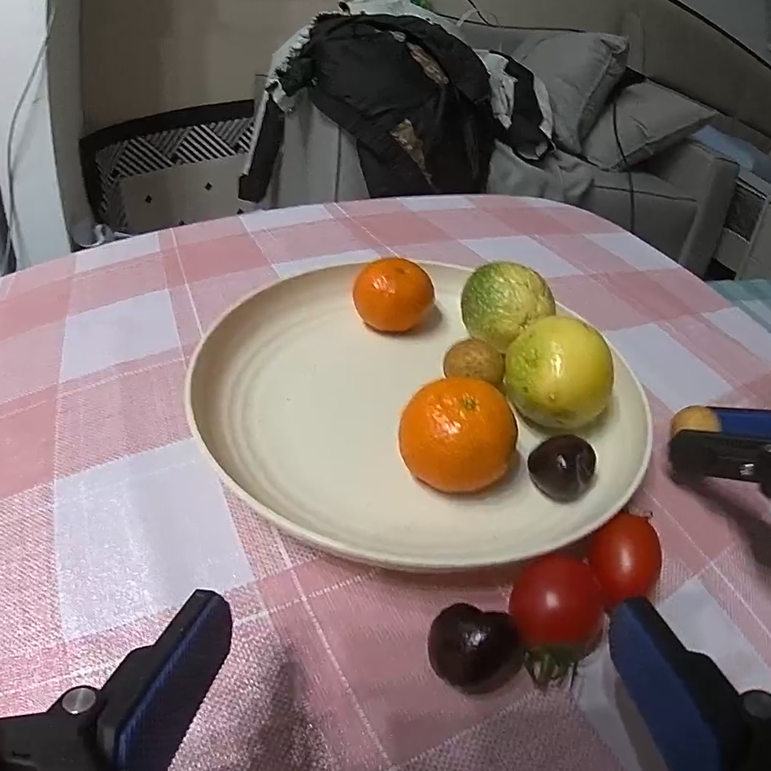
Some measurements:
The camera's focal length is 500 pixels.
Based on the photo, is the orange located at (455, 429) too wide to grip with fingers that open to 0.09 metres?
A. Yes B. No
B.

In terms of the image's left and right, which way does the plate located at (298, 395) go to reach the orange located at (455, 429)?
A. right B. left
A.

